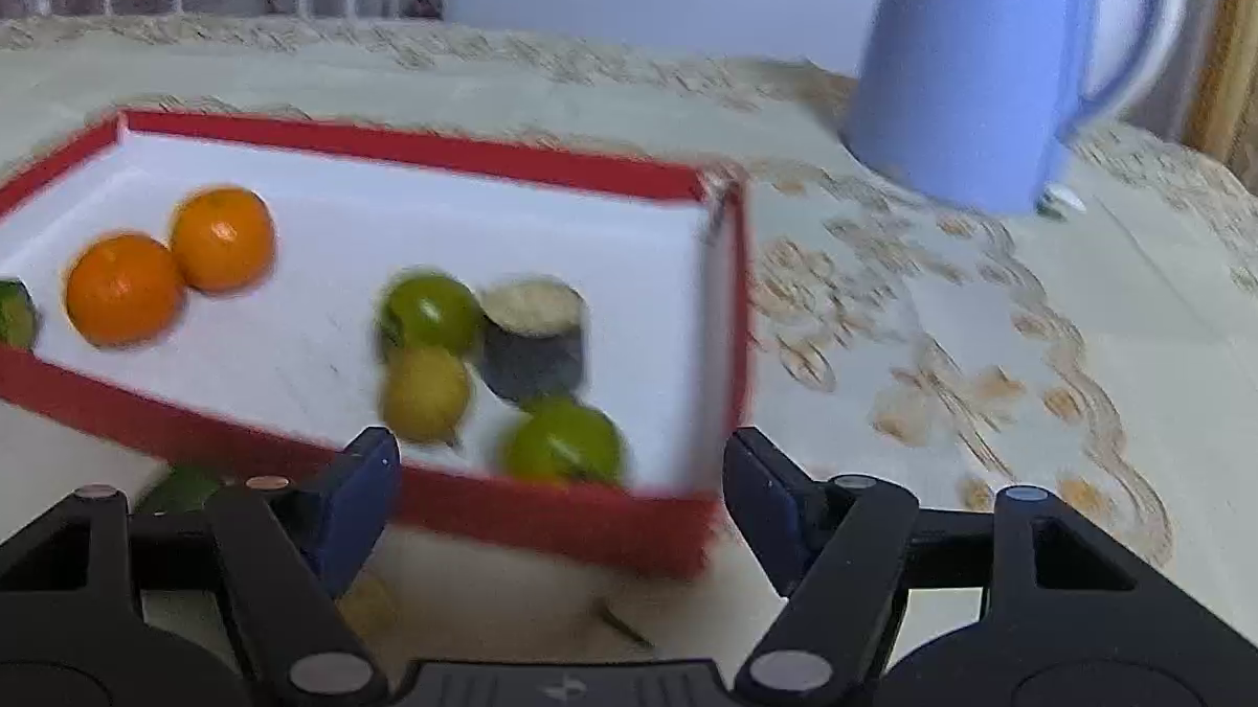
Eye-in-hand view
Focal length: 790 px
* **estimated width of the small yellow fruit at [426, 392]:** 0.027 metres.
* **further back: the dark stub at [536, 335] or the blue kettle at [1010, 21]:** The blue kettle.
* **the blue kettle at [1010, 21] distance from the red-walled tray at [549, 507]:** 0.380 metres.
